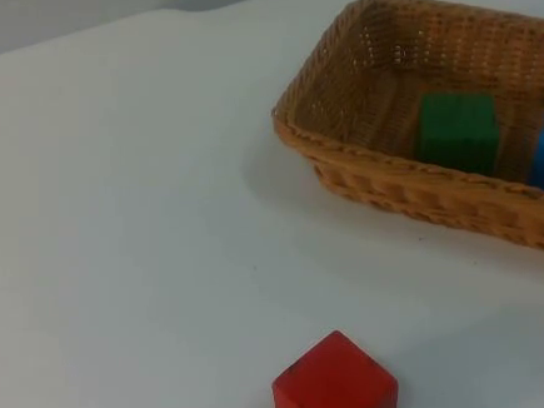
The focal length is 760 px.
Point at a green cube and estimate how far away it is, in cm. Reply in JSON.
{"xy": [458, 130], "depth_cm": 50.9}
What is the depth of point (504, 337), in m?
0.478
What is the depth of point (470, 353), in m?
0.472
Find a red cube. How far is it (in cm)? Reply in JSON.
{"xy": [337, 394], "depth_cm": 40.0}
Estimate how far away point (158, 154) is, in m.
0.609
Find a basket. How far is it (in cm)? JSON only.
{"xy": [394, 49], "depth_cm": 62.7}
